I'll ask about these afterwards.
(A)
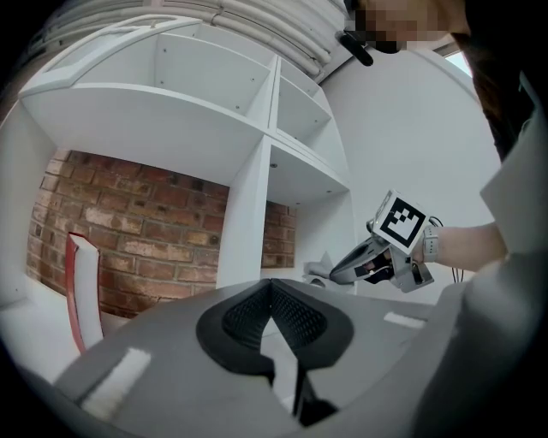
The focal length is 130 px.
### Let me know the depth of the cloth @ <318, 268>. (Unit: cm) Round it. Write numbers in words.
twenty-six centimetres

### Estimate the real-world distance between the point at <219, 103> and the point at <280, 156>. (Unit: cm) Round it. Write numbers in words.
forty-two centimetres

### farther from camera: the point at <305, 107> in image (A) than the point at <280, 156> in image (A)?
yes

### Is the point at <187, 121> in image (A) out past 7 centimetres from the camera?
yes

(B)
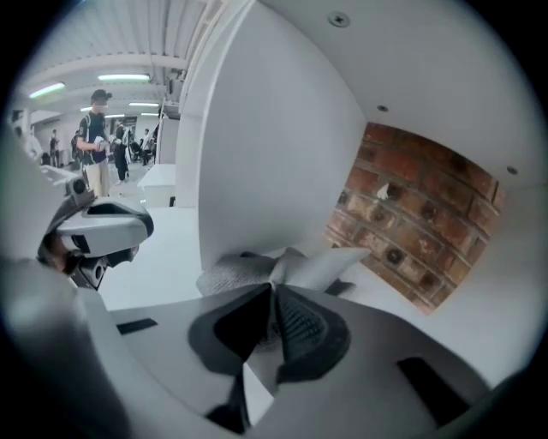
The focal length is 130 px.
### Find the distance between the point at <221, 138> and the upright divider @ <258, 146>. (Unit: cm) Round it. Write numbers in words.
three centimetres

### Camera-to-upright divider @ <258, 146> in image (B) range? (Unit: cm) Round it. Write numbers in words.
nine centimetres

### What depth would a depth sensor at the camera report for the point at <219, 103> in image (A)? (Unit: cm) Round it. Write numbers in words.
thirty-eight centimetres

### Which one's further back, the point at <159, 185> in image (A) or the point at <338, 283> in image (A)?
the point at <159, 185> in image (A)

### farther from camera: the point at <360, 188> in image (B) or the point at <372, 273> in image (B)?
the point at <360, 188> in image (B)

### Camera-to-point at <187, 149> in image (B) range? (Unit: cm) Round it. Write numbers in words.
fifty-four centimetres

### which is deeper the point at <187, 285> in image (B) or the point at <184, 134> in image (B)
the point at <184, 134> in image (B)

